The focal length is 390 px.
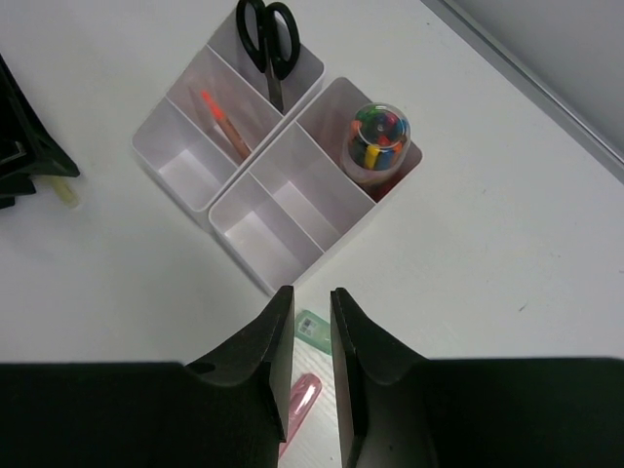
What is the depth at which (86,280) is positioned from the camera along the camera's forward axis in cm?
36.0

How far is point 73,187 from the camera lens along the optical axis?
15.04 inches

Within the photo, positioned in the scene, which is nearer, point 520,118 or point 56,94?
point 56,94

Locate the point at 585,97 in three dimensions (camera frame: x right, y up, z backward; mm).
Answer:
(346, 183, -492)

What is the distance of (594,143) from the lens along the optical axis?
481mm

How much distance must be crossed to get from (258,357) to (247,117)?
310 mm

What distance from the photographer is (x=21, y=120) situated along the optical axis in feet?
0.891

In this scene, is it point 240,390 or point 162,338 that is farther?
point 162,338

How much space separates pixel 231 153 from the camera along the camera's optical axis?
40.5 cm

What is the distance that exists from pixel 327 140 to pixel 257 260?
13.4cm

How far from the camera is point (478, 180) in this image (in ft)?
1.433

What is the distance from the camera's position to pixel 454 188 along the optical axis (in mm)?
431

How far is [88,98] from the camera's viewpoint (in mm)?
409

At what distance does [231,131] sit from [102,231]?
0.531 feet

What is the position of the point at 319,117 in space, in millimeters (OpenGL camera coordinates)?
(0, 103, -325)

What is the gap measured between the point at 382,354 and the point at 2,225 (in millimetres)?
427

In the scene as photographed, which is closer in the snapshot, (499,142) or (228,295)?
(228,295)

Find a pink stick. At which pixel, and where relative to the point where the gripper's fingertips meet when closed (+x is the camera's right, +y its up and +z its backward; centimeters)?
(223,124), offset (-8.4, 12.6, -20.1)
